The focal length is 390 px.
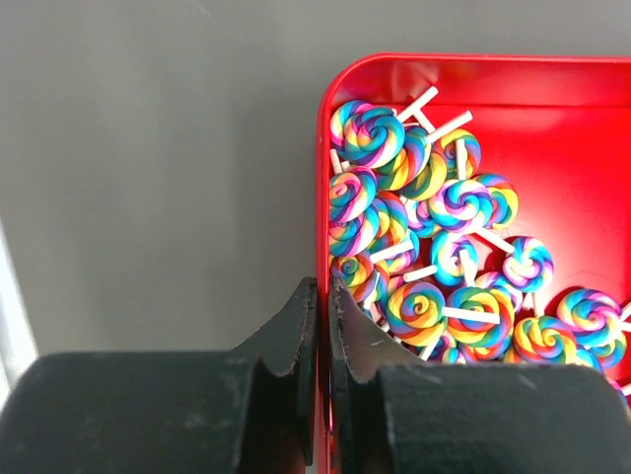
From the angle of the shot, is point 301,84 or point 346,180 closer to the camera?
point 346,180

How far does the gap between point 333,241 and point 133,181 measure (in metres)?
0.10

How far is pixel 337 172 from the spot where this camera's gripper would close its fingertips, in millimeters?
47

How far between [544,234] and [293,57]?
5.59 inches

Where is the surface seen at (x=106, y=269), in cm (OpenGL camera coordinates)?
(-10.0, -1.5, -17.9)

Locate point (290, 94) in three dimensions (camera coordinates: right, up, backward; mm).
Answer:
(-14, 66, -178)

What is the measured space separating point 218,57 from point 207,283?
10.5cm

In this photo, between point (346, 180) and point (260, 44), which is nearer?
point (346, 180)

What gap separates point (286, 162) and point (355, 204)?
45mm

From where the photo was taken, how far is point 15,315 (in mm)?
177

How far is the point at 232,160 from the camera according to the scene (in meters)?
0.18

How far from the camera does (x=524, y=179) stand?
0.17 meters

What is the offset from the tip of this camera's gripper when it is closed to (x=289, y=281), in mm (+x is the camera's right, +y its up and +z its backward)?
(-15, -1, -31)

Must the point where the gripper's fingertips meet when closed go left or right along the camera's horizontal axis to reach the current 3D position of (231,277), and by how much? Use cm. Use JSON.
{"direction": "left", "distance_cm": 4.2}

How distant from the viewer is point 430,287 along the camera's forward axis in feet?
0.54

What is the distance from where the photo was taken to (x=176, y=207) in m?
0.18

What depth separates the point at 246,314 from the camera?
179 mm

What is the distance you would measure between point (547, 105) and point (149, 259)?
196 mm

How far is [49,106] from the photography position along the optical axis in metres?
0.18

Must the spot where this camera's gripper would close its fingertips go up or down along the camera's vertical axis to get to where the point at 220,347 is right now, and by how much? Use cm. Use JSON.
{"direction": "down", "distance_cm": 3.2}

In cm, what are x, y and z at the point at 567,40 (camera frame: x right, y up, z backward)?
(11.8, 9.4, -18.2)

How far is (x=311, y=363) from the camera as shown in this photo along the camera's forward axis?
0.08 m

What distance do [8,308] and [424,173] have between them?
0.651 ft

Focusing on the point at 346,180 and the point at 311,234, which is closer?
the point at 346,180

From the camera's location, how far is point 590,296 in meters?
0.18
